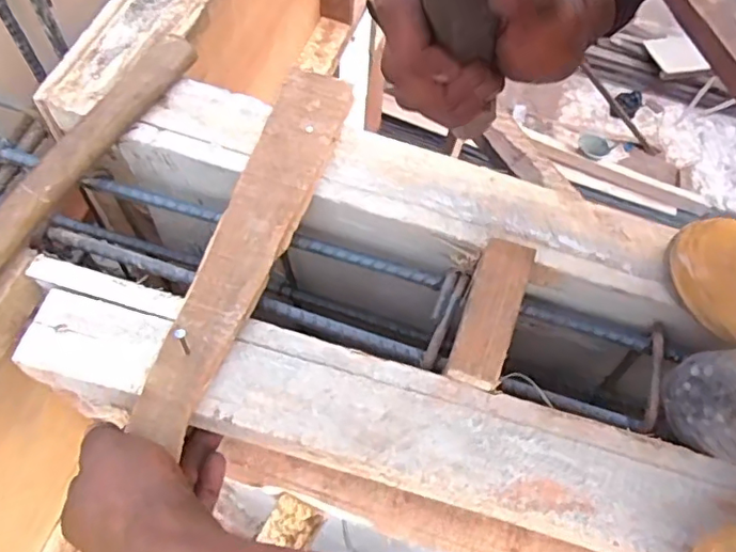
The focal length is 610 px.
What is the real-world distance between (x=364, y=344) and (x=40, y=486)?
1.385ft

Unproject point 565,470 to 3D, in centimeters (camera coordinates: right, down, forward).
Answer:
(12.0, 11.8, 37.1)

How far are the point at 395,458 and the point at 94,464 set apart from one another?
16.8cm

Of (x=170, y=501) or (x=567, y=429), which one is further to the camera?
(x=567, y=429)

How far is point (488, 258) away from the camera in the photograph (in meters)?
0.415

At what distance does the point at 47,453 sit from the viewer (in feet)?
2.067

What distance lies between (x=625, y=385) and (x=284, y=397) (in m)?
0.347

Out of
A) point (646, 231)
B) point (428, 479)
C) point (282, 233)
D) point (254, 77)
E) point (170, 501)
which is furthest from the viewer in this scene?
point (254, 77)

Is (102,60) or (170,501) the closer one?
(170,501)

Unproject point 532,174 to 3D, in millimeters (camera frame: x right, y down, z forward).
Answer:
(244, -150, 901)

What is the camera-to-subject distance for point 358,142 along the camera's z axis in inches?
18.82

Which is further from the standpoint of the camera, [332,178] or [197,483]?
[332,178]

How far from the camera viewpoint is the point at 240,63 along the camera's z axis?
776 millimetres

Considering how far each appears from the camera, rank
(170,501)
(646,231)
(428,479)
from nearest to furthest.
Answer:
1. (170,501)
2. (428,479)
3. (646,231)

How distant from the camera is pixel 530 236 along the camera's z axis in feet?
1.456

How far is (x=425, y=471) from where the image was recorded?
366mm

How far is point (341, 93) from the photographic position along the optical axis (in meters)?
0.476

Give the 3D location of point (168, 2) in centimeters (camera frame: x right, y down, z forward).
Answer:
(-17.1, -23.5, 52.2)

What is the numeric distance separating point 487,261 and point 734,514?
0.692ft

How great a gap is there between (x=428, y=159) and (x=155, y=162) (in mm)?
215

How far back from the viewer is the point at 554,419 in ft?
1.269

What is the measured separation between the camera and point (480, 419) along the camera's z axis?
384mm

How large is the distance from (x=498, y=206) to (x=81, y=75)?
339mm
